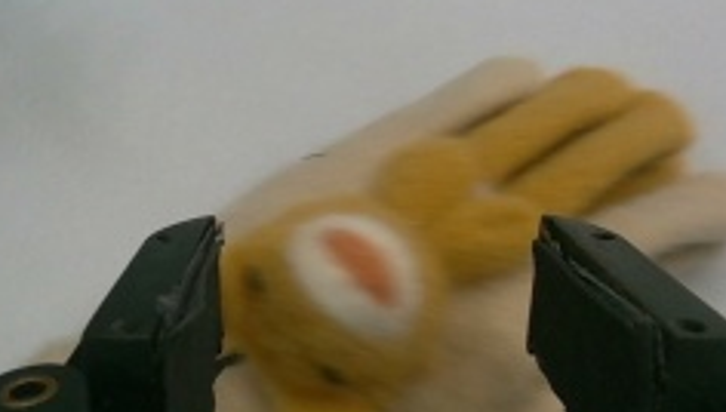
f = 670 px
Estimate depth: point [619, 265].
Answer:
approximately 4in
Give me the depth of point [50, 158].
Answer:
approximately 8in
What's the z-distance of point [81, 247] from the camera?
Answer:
approximately 7in
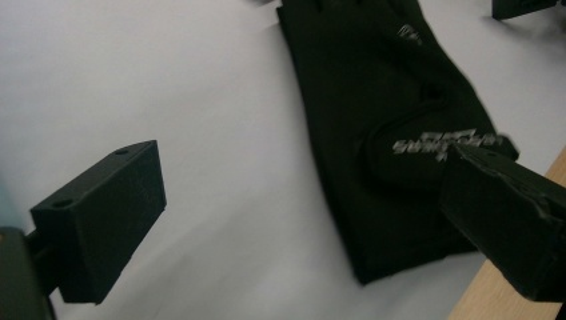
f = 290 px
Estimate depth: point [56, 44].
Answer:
approximately 7in
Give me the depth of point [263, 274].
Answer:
approximately 5in
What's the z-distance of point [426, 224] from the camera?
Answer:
approximately 6in
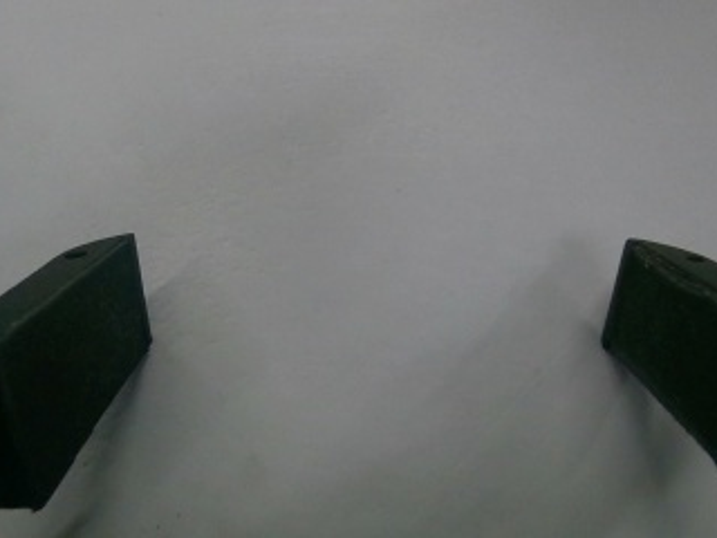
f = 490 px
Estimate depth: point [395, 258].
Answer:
approximately 4in
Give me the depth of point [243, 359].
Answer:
approximately 4in
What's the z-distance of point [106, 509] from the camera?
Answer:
approximately 3in
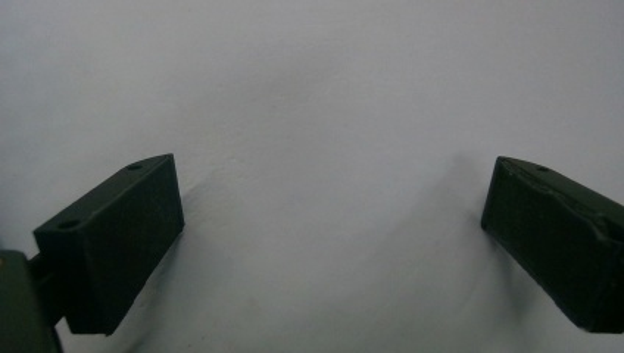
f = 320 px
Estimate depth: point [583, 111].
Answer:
approximately 5in
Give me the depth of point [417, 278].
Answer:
approximately 4in
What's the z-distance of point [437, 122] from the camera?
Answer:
approximately 5in
